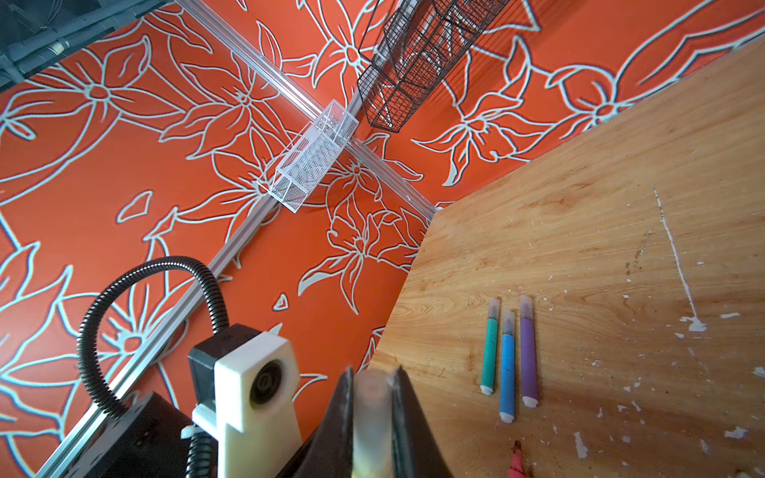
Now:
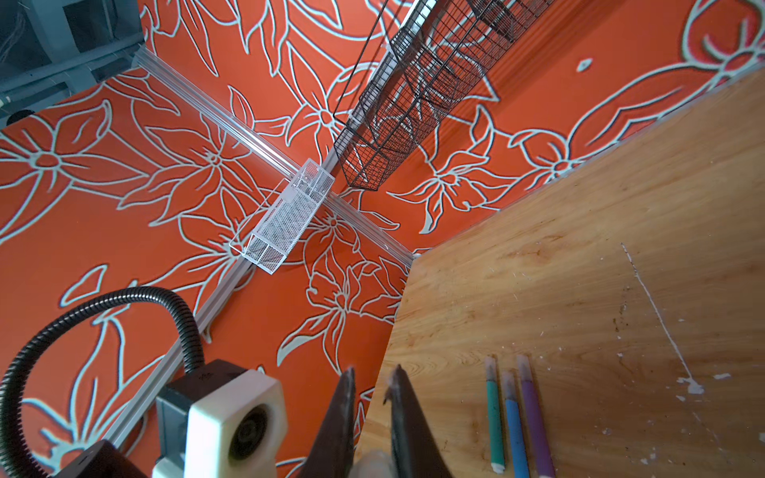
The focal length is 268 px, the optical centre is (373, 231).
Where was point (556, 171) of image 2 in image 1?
[598, 116]
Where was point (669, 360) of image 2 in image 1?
[676, 301]
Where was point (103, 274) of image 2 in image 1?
[149, 198]
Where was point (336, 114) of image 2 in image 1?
[362, 50]
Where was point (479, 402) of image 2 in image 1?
[479, 338]
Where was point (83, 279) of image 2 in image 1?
[134, 201]
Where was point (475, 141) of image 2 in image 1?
[508, 81]
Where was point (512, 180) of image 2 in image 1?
[546, 126]
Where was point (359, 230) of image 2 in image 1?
[382, 179]
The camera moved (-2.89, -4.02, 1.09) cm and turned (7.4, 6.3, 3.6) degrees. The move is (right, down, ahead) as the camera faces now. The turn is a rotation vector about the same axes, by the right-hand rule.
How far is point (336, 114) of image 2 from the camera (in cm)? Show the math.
Match in image 1: (362, 50)
Lens distortion: small, but non-square pixels can throw off triangulation
Depth ≈ 63.8 cm
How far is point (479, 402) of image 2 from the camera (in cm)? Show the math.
Match in image 1: (479, 338)
Lens distortion: small, but non-square pixels can throw off triangulation
Depth ≈ 40.1 cm
